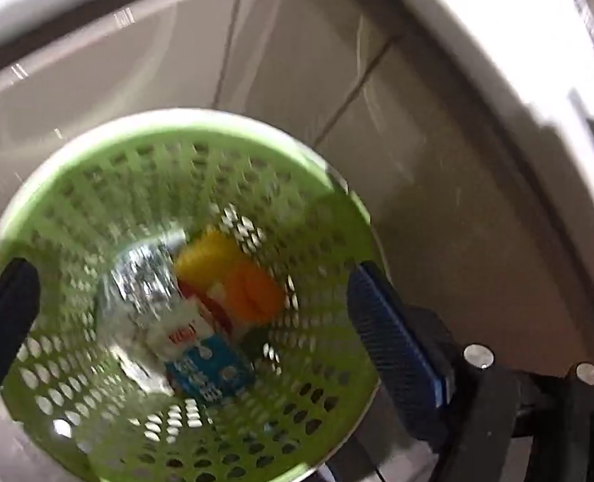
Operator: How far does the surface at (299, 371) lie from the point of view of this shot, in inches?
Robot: about 15.3 inches
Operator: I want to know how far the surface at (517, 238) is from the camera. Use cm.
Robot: about 21.5 centimetres
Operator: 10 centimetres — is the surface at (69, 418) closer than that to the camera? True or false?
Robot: false
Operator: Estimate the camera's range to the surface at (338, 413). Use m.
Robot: about 0.288 metres
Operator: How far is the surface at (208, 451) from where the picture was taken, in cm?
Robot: about 31.8 centimetres
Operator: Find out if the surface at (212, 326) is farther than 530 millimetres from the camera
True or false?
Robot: false
